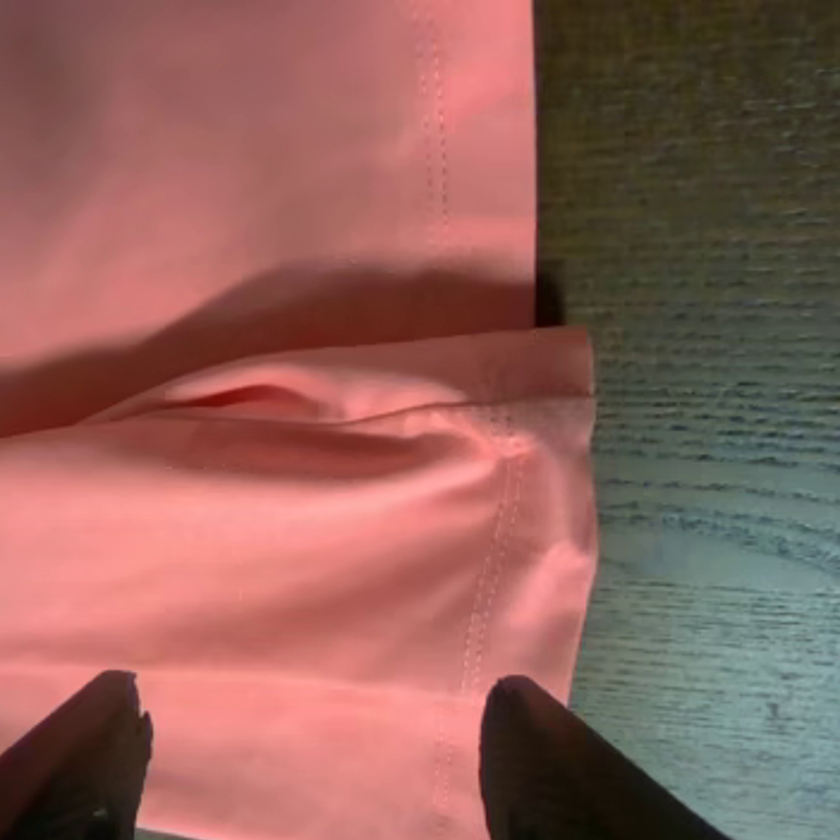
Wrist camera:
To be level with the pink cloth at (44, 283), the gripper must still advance 0.082 meters.
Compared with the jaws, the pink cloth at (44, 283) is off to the left.
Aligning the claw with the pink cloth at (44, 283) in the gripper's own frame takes 0.054 meters to the left and 0.033 meters up.
